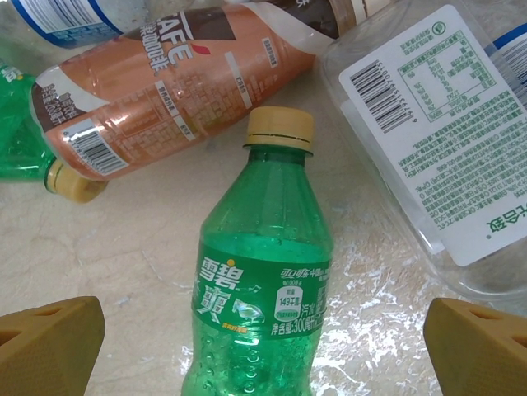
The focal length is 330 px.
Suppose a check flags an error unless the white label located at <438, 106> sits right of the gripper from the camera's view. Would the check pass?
Yes
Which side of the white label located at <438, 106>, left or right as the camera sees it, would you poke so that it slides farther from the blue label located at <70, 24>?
Left
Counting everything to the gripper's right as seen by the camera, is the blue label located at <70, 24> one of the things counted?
No
